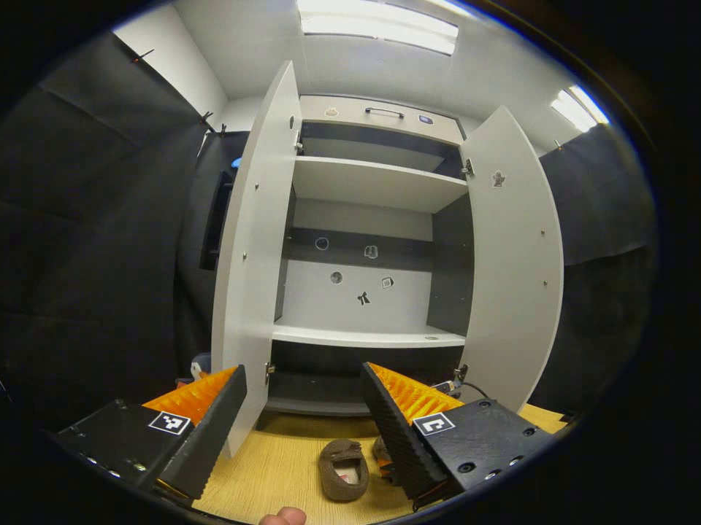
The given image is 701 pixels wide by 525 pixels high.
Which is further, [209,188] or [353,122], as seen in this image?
[209,188]

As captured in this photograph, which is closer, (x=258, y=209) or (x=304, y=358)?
(x=258, y=209)

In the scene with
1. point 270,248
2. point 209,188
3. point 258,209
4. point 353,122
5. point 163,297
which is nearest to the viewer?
point 258,209

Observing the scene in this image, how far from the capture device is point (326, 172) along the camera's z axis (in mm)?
557

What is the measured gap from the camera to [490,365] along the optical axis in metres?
0.369

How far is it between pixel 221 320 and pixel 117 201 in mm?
743

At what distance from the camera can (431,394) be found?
9.7 cm

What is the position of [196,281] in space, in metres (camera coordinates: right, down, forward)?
(-0.631, 0.091, 0.812)

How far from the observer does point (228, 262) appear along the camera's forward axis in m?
0.189

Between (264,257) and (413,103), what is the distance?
2.148m

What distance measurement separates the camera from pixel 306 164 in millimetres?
516

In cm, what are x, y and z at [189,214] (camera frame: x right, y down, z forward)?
(-69.9, -24.9, 83.2)

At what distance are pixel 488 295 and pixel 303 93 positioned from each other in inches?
31.41

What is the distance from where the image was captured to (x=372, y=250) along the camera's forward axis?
0.742 m

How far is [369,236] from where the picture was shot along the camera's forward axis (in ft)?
2.440

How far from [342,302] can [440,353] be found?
1.152ft

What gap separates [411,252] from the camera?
29.81 inches

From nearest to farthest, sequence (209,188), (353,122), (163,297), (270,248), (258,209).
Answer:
(258,209) → (270,248) → (353,122) → (163,297) → (209,188)

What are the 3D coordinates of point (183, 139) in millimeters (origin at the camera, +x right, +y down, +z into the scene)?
(-727, -659, 721)

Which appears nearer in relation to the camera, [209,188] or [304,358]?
[304,358]

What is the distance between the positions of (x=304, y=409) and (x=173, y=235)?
0.885 meters

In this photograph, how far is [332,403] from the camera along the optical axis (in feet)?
1.452

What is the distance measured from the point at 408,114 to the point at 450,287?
58.9 centimetres
